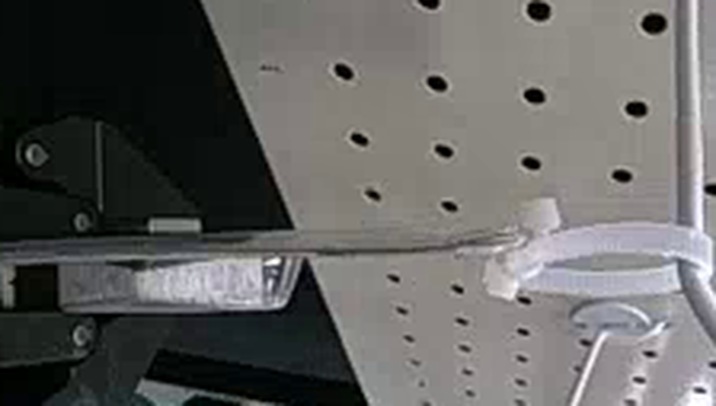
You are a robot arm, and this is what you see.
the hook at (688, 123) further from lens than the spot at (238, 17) nope
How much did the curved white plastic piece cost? Can't tell from the photo.
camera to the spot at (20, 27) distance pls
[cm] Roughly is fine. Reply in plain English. Somewhere near 30 centimetres.
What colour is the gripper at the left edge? Mostly black.
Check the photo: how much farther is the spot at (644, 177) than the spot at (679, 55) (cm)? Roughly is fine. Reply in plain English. It's 9 centimetres farther away.
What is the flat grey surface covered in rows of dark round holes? It looks like a perforated panel, such as a pegboard.
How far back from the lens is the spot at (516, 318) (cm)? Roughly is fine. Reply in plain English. It's about 30 centimetres away.
